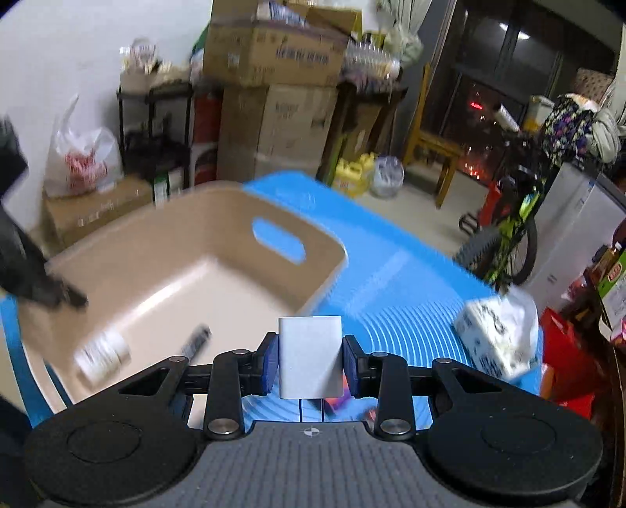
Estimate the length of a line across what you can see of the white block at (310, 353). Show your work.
True span ≈ 3.7 cm
Endpoints: (310, 316), (311, 398)
Span in the image = √((311 − 310)² + (398 − 316)²) = 82 px
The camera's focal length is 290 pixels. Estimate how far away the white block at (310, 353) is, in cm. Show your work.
Distance from the camera = focal length × true span / span in the image = 290 × 3.7 / 82 = 13.1 cm
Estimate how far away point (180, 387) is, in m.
0.08
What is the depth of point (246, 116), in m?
0.92
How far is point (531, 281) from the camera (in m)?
1.17
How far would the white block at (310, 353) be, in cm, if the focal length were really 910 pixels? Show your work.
Distance from the camera = focal length × true span / span in the image = 910 × 3.7 / 82 = 41.1 cm
